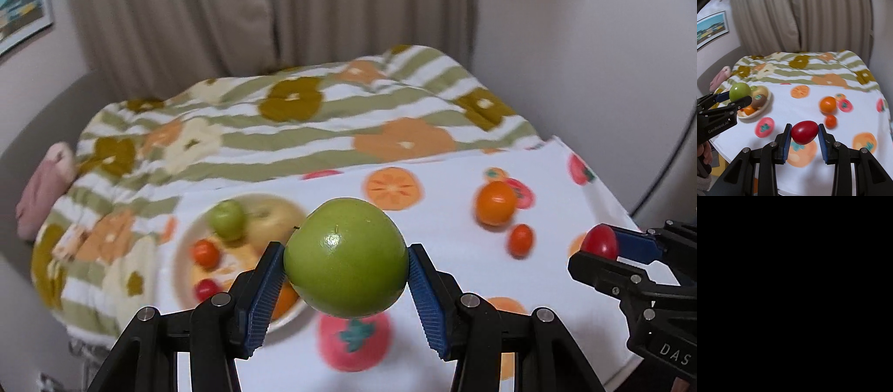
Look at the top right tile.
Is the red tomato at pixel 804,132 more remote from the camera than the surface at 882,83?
No.
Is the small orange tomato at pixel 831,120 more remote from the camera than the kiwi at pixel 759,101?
No.
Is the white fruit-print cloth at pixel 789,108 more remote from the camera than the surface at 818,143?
Yes.
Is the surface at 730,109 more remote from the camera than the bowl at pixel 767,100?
No.
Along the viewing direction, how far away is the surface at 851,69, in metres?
0.789 m.
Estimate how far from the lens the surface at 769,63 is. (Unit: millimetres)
1086 mm.
